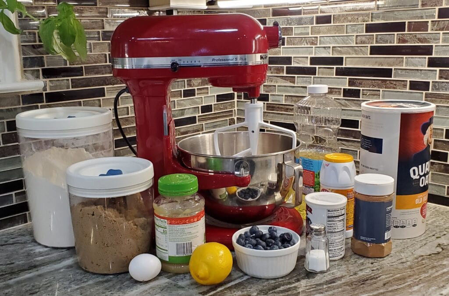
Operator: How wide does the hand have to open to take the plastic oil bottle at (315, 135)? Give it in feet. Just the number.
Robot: 0.3
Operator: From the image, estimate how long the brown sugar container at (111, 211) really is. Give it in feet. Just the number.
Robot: 0.6
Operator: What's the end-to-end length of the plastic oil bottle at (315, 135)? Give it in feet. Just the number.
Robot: 1.0
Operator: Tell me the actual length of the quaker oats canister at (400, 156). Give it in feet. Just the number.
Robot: 0.8
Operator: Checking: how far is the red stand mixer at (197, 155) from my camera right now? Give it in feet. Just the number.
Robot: 4.1
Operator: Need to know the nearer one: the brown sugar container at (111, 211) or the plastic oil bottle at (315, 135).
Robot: brown sugar container
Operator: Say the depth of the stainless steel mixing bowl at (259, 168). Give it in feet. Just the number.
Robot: 4.0
